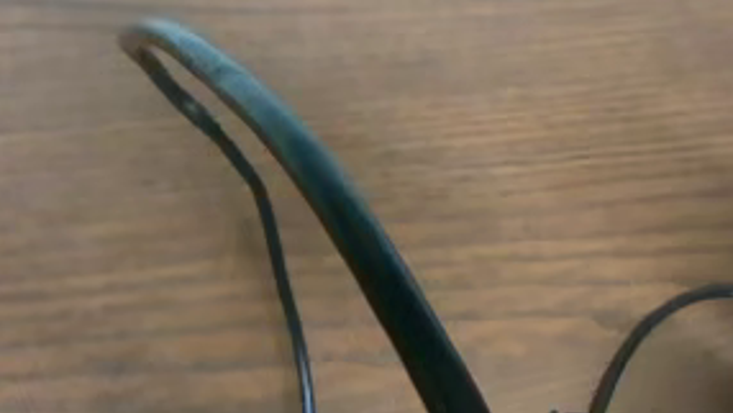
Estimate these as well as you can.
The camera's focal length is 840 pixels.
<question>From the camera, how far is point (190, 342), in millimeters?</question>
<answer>Approximately 357 mm</answer>
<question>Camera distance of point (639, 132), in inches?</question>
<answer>Approximately 16.1 in</answer>
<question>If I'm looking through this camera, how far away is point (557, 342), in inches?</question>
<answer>Approximately 14.3 in</answer>
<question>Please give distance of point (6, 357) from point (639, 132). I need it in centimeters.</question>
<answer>Approximately 29.7 cm</answer>
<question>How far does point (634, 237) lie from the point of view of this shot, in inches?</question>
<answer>Approximately 15.2 in</answer>
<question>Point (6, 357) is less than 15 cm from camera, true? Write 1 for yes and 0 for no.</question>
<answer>0</answer>
